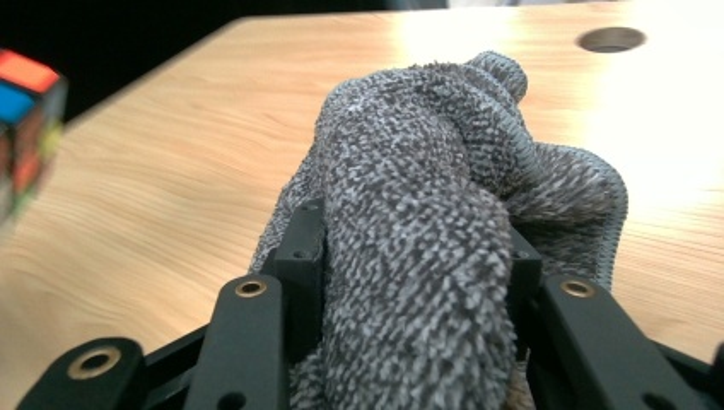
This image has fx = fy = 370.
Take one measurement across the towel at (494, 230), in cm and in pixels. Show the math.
Physical size ≈ 10.9 cm
Opposite edges: (265, 230), (620, 230)
Size in the image = 620 − 265 = 355 px
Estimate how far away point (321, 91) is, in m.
0.370
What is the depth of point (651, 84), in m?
0.261
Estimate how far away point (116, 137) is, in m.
0.413
